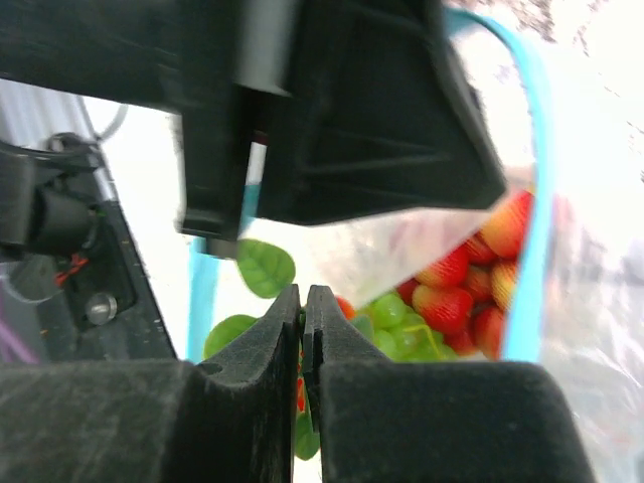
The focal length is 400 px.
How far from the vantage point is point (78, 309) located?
383 millimetres

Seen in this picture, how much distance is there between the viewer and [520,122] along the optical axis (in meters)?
0.316

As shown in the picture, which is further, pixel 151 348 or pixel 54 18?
pixel 151 348

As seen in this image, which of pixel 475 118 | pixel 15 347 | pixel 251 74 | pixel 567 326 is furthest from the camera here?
pixel 15 347

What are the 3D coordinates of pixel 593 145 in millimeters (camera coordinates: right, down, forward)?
(207, -75, 302)

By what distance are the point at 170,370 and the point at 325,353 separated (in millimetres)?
51

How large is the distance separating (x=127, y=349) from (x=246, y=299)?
126 millimetres

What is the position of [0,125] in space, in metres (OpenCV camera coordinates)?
(-0.363, -0.133, 0.440)

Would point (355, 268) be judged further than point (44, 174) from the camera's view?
No

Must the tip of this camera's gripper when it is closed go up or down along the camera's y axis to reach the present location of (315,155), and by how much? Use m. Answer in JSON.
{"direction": "up", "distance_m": 0.041}

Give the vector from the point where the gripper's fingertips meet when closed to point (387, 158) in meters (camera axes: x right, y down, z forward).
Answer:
(0.025, -0.042, -0.039)

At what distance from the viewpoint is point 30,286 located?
40.0 cm

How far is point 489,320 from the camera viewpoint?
0.821ft

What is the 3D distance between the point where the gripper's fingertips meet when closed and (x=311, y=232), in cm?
19.6

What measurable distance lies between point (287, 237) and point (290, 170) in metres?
0.254

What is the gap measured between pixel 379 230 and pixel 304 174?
235 mm

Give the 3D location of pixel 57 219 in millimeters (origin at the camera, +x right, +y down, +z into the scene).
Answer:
(-229, -20, 337)

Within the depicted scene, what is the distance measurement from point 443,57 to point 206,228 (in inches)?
2.48

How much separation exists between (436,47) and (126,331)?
0.379 m

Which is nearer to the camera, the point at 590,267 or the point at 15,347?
the point at 590,267

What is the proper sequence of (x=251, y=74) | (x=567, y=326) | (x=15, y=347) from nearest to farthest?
1. (x=251, y=74)
2. (x=567, y=326)
3. (x=15, y=347)

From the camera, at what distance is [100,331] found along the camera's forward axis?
0.375 m

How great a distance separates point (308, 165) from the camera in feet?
0.332

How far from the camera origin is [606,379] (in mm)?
281

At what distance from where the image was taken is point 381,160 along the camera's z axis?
110 millimetres

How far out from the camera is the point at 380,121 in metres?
0.099

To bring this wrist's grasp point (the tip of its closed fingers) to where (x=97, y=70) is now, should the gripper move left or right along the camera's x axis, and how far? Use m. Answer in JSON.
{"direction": "left", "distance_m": 0.036}
